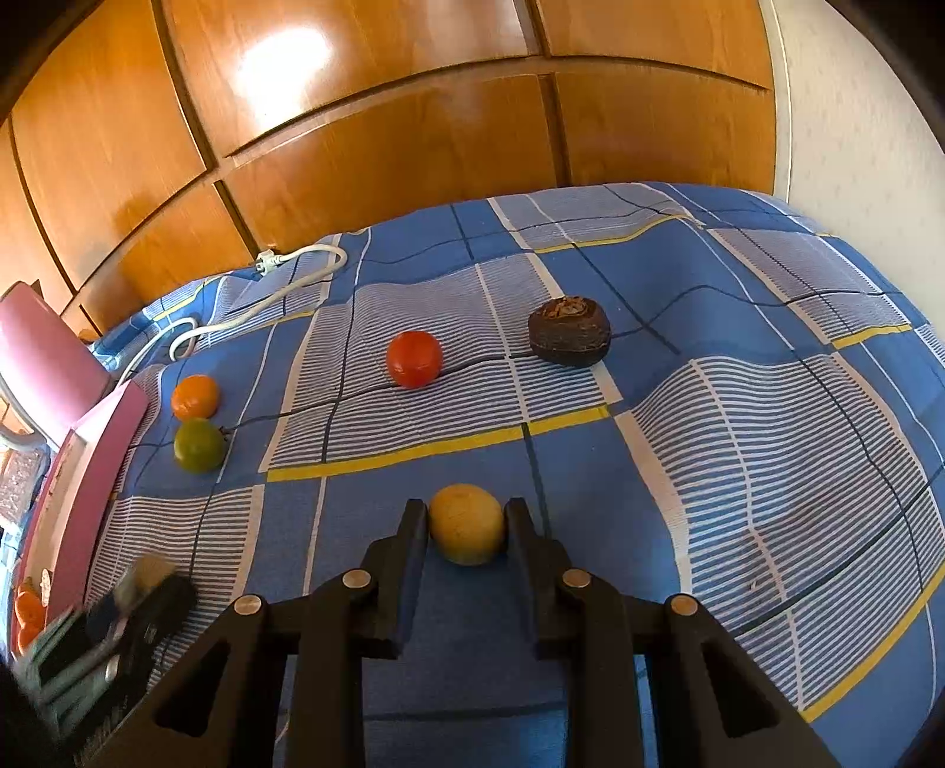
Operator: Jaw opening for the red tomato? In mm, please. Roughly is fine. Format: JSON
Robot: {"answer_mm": 29}
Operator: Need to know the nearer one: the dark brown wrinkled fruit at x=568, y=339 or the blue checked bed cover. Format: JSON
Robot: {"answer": "blue checked bed cover"}
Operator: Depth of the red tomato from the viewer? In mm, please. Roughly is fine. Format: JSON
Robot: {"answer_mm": 172}
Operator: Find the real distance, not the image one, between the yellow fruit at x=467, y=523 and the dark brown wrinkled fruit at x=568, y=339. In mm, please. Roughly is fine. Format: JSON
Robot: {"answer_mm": 96}
